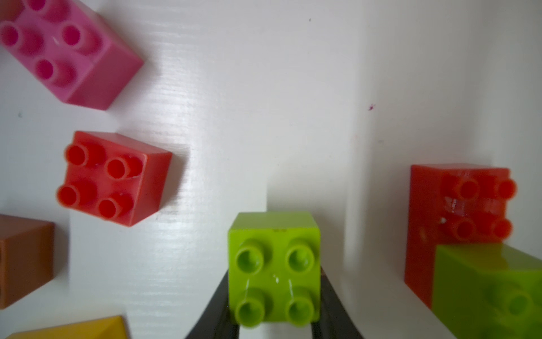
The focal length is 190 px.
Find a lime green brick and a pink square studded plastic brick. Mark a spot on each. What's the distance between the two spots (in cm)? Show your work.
Lime green brick: at (273, 240), depth ≈ 6.8 cm
Pink square studded plastic brick: at (59, 38), depth ≈ 7.1 cm
Difference across the image ≈ 10.7 cm
Depth difference = 7.1 - 6.8 = 0.3 cm
Straight-line distance = √(difference across the image² + depth difference²) = √(10.7² + 0.3²) = 10.7 cm
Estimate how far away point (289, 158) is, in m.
0.097
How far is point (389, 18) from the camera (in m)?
0.091
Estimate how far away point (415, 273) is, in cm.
9.7
